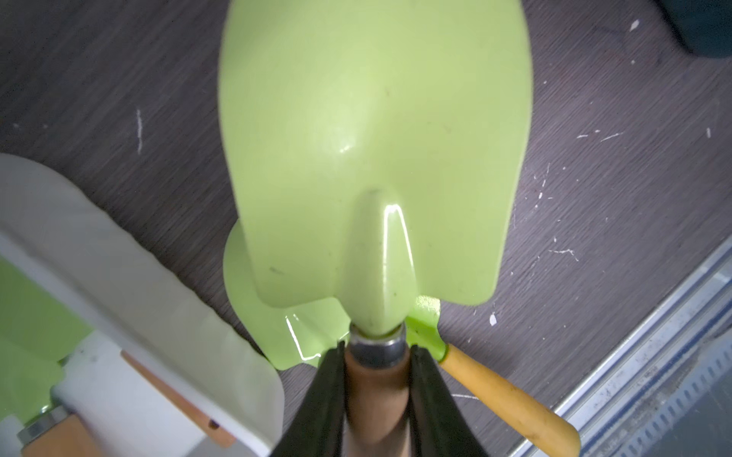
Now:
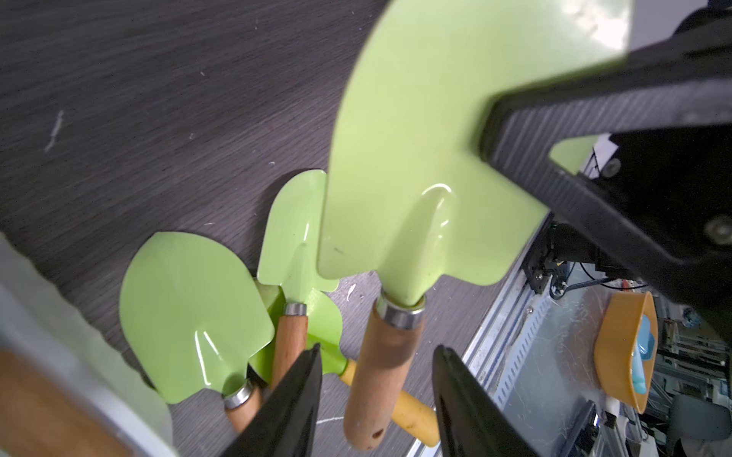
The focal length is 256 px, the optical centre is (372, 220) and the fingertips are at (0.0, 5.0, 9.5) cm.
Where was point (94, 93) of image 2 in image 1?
[156, 82]
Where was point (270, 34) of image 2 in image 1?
out of view
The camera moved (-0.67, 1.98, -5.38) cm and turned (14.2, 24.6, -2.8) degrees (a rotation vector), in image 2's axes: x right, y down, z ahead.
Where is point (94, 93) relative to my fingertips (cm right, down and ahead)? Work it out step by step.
Match in image 1: (156, 82)
Lens distortion: small
Without the rotation = (156, 82) rotated by (-14.2, -24.6, 2.8) degrees = (-81, 76)
Disparity in x = -81 - 94 = -175 px
Pixels from centre = -81 - 372 = -453 px
Depth = (focal length × move right - pixels from centre × move ahead) / disparity = (256 × (-0.67) - (-453) × (-5.38)) / (-175) = (-171.52 - 2437.14) / (-175) = -2608.66 / (-175) = 14.9 cm
Right of the camera ≈ -16.3 cm
Down from the camera ≈ -6.9 cm
From the fingertips = (right, down, depth) - fingertips = (-16.3, -6.9, 14.9) - (0.0, 5.0, 9.5) = (-16.3, -11.9, 5.4) cm
Would the fingertips close on that exact spot? no
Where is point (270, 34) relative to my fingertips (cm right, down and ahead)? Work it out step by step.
Match in image 1: out of view, so can't triangulate
Depth by eye ≈ 20.2 cm
Right of the camera ≈ -8.1 cm
Down from the camera ≈ -13.7 cm
From the fingertips = (right, down, depth) - fingertips = (-8.1, -13.7, 20.2) - (0.0, 5.0, 9.5) = (-8.1, -18.7, 10.7) cm
Would the fingertips close on that exact spot? no
